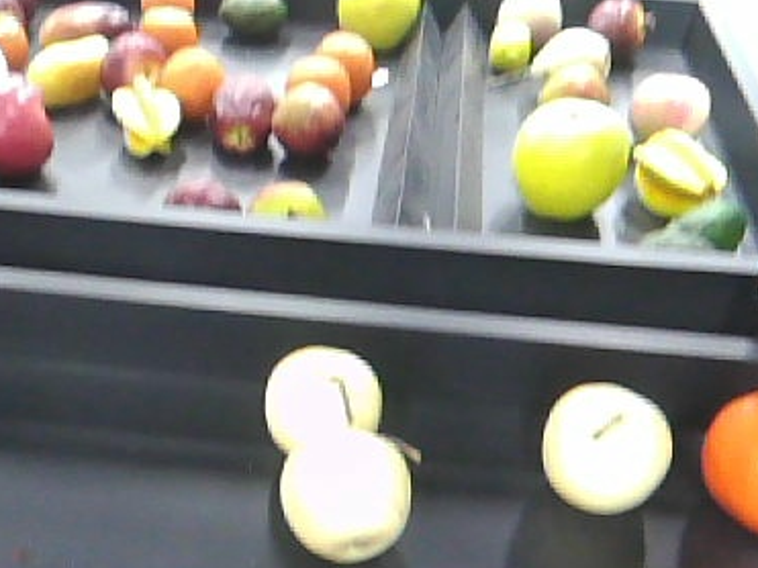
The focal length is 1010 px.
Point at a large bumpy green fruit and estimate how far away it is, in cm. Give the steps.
Position in the image: (573, 146)
Edges: (557, 220), (581, 100)
Size in the image = sqrt((581 - 557)^2 + (220 - 100)^2) = 122 px
Actual size ≈ 11.3 cm
Distance = focal length * actual size / size in the image = 1010 * 11.3 / 122 = 93.5 cm
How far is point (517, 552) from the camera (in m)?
0.656
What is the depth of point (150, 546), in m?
0.655
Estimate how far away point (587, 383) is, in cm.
74.0
